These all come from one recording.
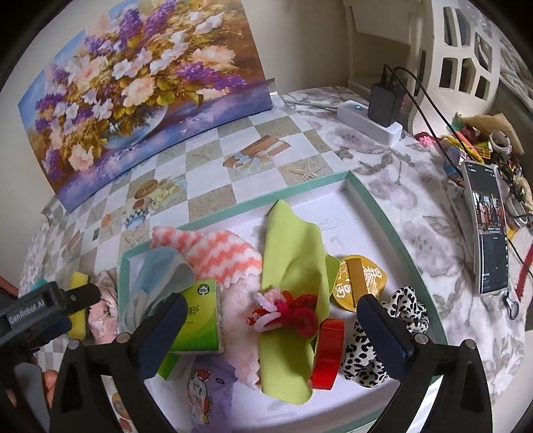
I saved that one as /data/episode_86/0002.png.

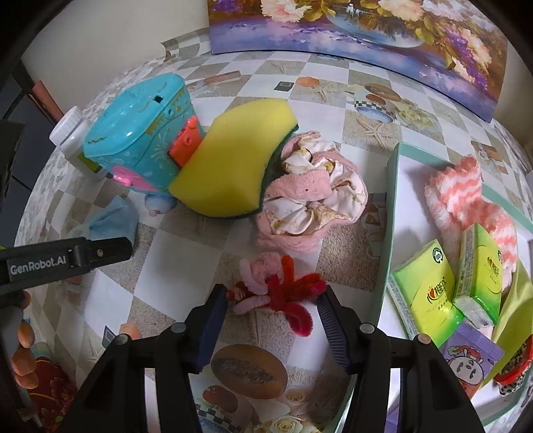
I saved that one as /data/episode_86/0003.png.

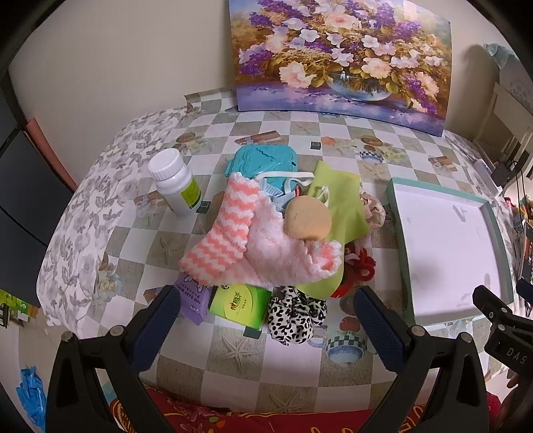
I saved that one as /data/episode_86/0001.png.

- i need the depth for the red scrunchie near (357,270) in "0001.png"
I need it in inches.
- 9.1 in, roughly.
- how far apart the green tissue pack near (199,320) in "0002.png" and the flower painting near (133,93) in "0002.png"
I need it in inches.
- My estimate is 16.5 in.
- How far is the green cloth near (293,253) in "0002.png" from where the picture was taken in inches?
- 7.7 in from the camera.
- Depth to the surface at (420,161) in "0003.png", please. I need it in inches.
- Depth: 5.2 in.
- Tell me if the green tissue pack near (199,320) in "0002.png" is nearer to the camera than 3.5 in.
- No.
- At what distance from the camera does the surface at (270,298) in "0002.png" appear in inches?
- It's roughly 6.2 in from the lens.
